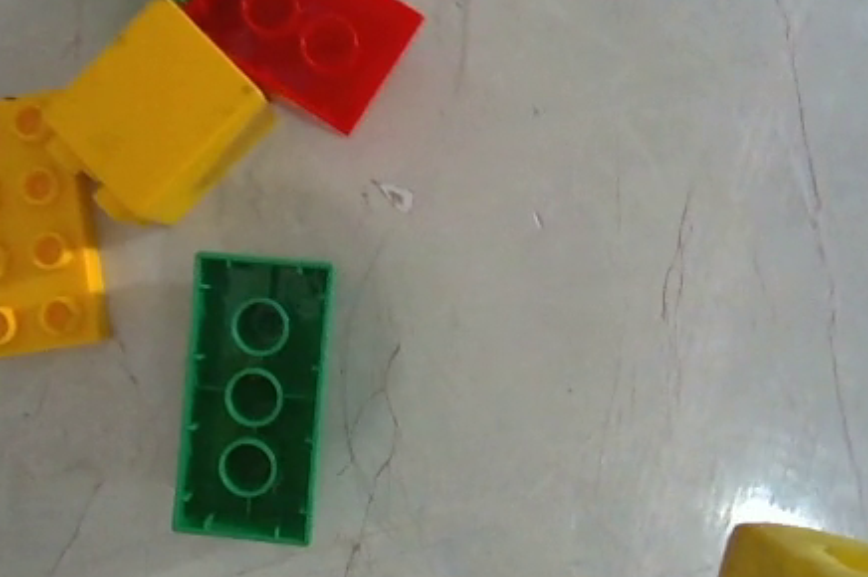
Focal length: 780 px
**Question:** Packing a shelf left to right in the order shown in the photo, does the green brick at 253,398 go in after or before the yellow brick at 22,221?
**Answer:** After.

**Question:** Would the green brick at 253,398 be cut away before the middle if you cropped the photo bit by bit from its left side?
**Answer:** Yes.

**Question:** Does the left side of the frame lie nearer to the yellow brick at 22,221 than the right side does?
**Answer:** Yes.

